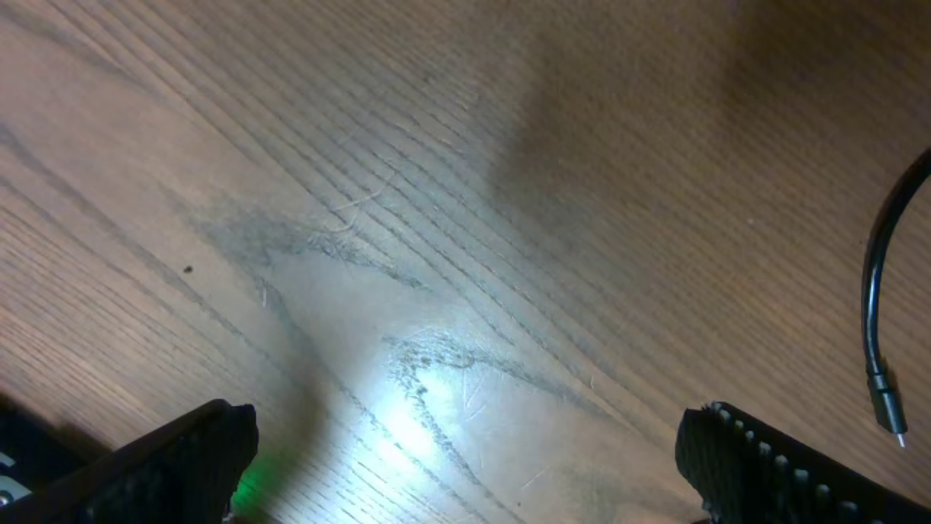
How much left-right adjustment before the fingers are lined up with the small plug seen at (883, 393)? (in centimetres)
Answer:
16.7 cm to the right.
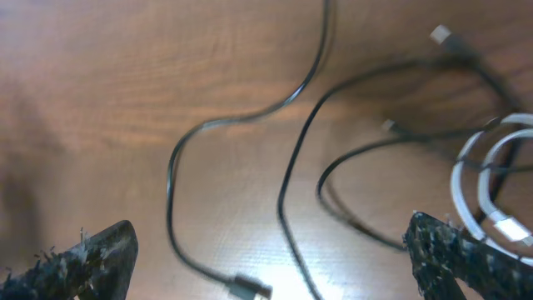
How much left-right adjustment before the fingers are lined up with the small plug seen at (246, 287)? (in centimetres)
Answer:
1.7 cm to the left.
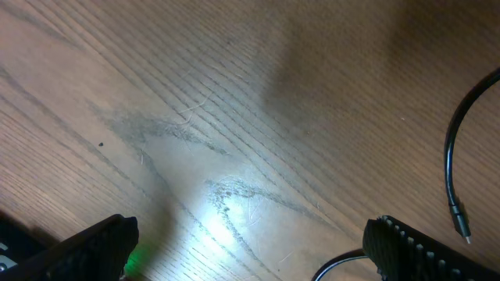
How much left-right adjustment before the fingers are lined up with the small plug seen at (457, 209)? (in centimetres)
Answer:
15.5 cm to the right.
